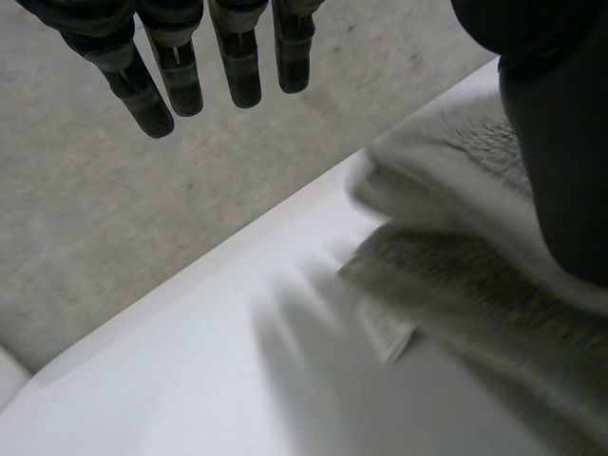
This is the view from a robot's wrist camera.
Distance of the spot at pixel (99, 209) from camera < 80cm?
yep
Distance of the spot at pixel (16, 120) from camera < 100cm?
yep
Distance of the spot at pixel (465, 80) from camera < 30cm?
nope
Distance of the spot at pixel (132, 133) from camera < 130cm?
yep
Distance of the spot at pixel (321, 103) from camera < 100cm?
yep
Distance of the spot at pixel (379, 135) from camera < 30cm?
nope
